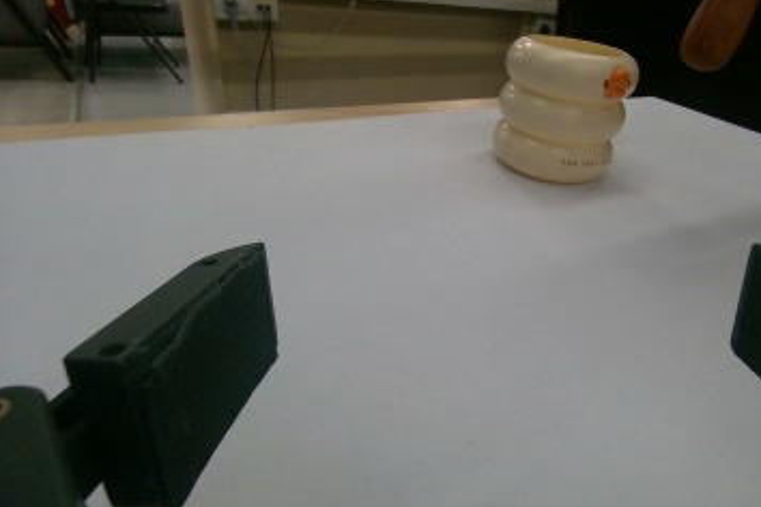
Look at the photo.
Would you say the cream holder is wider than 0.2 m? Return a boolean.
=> False
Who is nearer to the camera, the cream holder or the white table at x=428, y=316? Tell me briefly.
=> The white table.
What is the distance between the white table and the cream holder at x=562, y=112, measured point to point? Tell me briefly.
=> It comes to 0.204 m.
